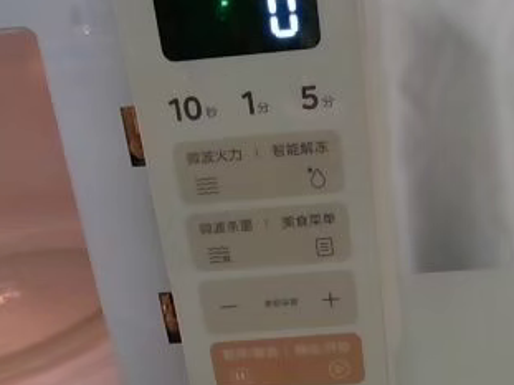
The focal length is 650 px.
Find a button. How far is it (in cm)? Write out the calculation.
Pixel: (291, 299)
Edges: (203, 307), (354, 296)
Apparent size = √((354 − 203)² + (307 − 296)²) = 151 px
Real size ≈ 5.7 cm
Depth = focal length × real size / apparent size = 650 × 5.7 / 151 = 24.5 cm
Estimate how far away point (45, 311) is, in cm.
40.7
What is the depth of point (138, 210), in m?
0.234
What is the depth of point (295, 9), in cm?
20.9
